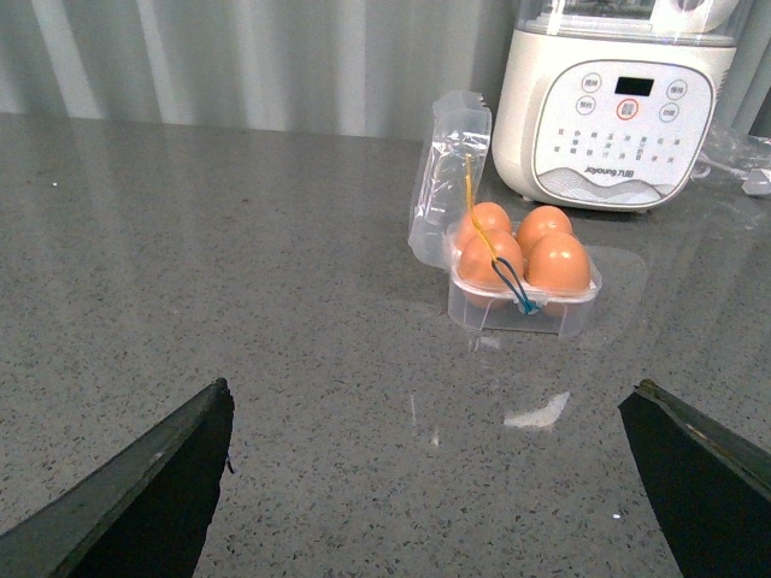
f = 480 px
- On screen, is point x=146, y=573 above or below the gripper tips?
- below
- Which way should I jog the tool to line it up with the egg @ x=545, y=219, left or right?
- right
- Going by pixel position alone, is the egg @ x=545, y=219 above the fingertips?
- yes
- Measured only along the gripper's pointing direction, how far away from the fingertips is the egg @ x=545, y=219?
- 9.9 in
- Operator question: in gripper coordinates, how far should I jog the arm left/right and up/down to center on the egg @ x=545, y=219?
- right 4.2 in, down 2.2 in
